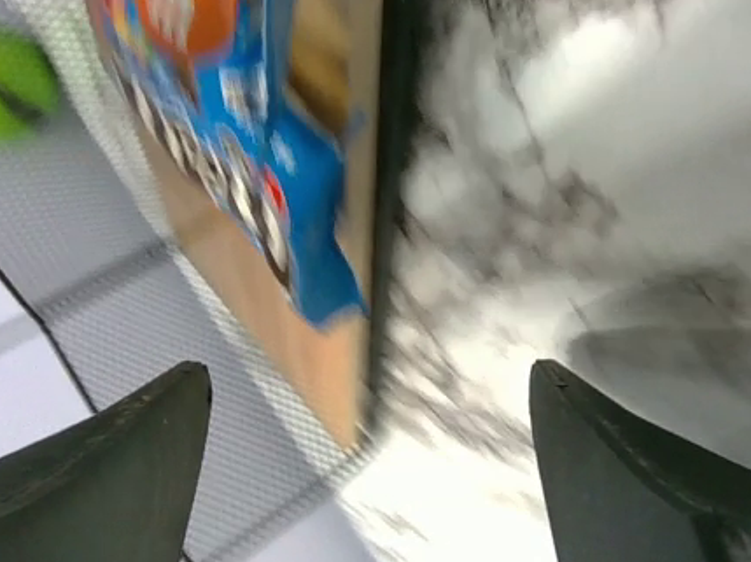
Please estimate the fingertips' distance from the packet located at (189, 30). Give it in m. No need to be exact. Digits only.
0.08

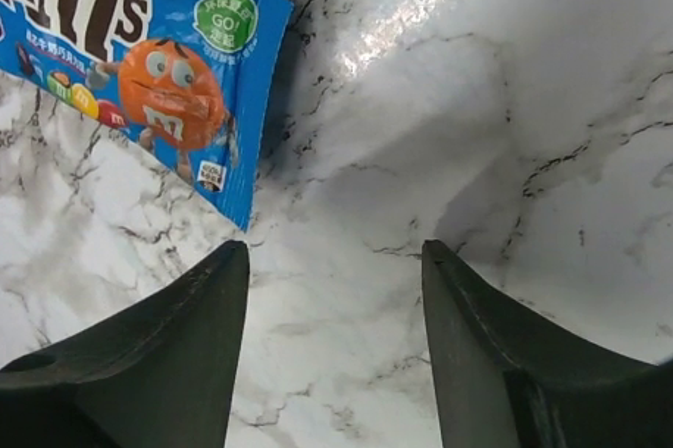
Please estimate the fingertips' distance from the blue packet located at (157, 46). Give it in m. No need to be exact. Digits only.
0.07

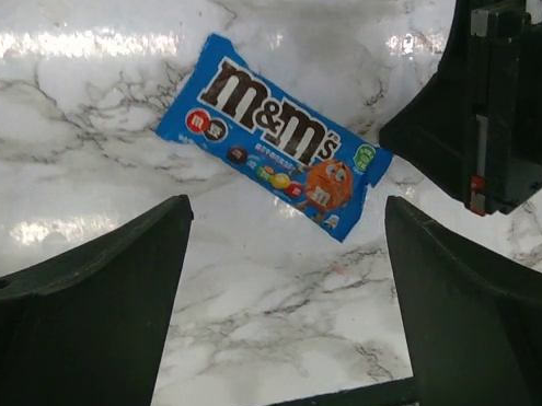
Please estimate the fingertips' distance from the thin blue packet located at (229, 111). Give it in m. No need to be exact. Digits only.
0.10

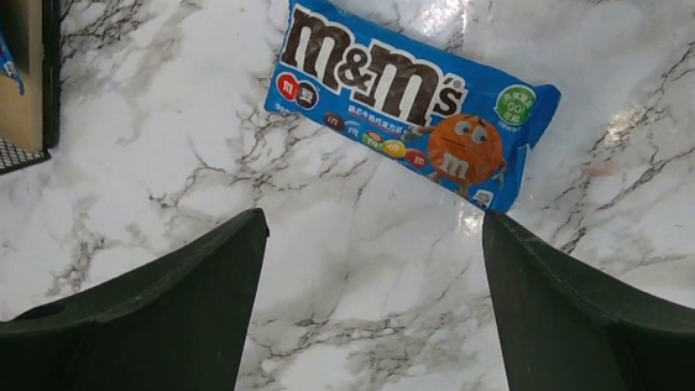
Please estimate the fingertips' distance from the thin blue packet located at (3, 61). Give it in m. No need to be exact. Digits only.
0.25

